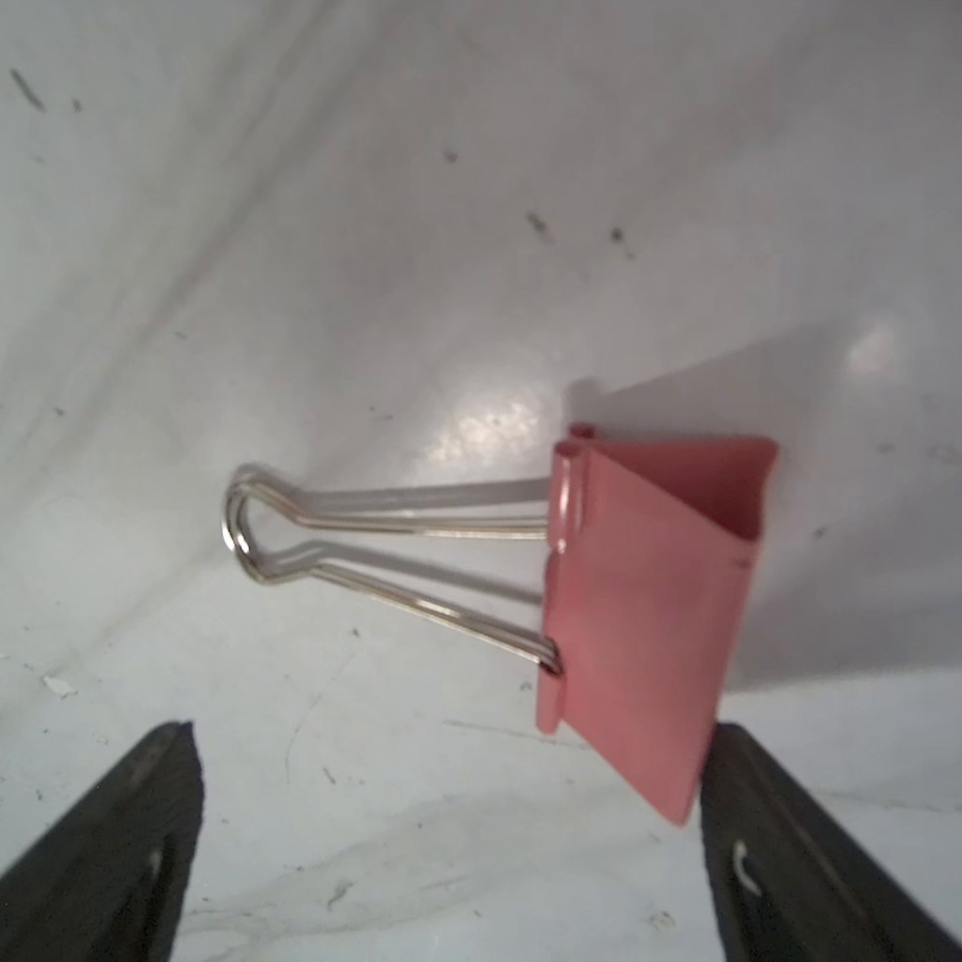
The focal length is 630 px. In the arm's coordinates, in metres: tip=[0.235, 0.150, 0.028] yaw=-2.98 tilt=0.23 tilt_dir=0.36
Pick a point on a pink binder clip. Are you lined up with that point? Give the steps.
Pink binder clip: pixel (645, 594)
Spot straight below the gripper: (476, 668)
Offset right in the picture ≈ 0.024 m
Offset up in the picture ≈ 0.028 m
Picture right, in the arm's axes = (cos(yaw), sin(yaw)) = (cos(-2.98), sin(-2.98)) = (-0.987, -0.161)
Picture up, in the arm's axes = (-sin(yaw), cos(yaw)) = (0.161, -0.987)
Move = offset right * picture right + offset up * picture up = 0.024 * (-0.987, -0.161) + 0.028 * (0.161, -0.987) = (-0.019, -0.032) m
Goal = tip + move = (0.235, 0.150) + (-0.019, -0.032) = (0.216, 0.118) m
Length of the move = sqrt((-0.019)^2 + (-0.032)^2) = 0.037 m
Lined up (within 0.02 m)? 0.037 >= 0.02, so no
